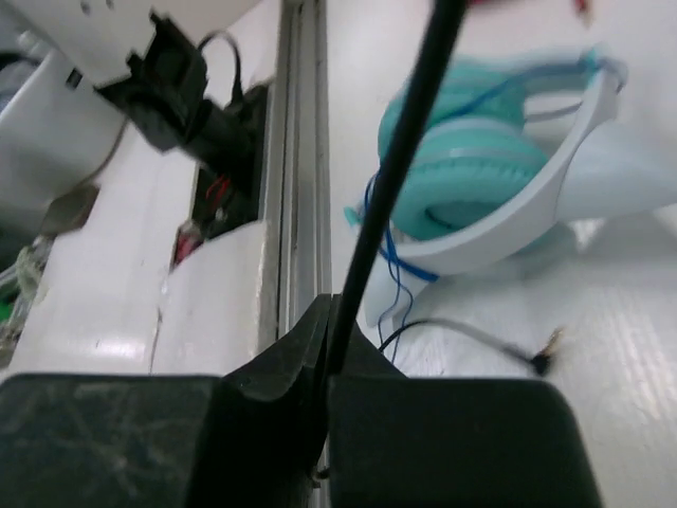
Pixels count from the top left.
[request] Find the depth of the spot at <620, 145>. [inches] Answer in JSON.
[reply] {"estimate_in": 6.8}
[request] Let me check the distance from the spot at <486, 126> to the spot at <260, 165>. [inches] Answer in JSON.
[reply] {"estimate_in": 10.5}
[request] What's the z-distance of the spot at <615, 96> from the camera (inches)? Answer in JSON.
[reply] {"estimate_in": 7.6}
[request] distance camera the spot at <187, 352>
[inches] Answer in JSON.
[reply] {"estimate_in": 14.1}
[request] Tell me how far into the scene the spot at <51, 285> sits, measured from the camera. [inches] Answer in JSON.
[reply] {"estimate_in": 25.1}
